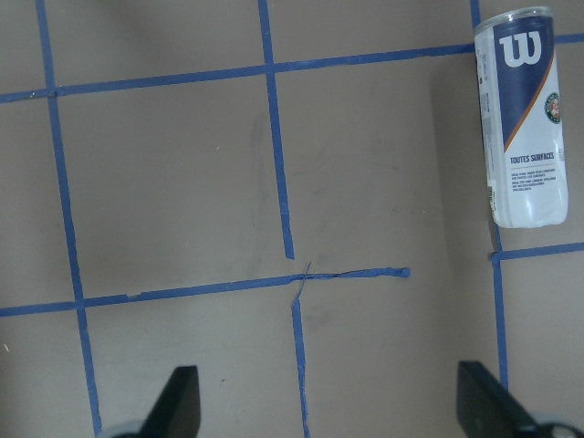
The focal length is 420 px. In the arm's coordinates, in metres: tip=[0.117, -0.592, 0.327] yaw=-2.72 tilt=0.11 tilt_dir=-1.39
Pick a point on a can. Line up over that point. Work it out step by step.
Can: at (514, 41)
Where the gripper would land: (298, 268)
Offset right in the image ≈ 0.214 m
Offset up in the image ≈ 0.225 m
Image right, in the arm's axes = (cos(yaw), sin(yaw)) = (cos(-2.72), sin(-2.72)) = (-0.912, -0.409)
Image up, in the arm's axes = (-sin(yaw), cos(yaw)) = (0.409, -0.912)
Move = offset right × image right + offset up × image up = 0.214 × (-0.912, -0.409) + 0.225 × (0.409, -0.912) = (-0.103, -0.293) m
Target = tip + move = (0.117, -0.592) + (-0.103, -0.293) = (0.014, -0.885) m
Length of the move = √((-0.103)² + (-0.293)²) = 0.311 m
Lined up already (within 0.02 m)? 0.311 ≥ 0.02, so no
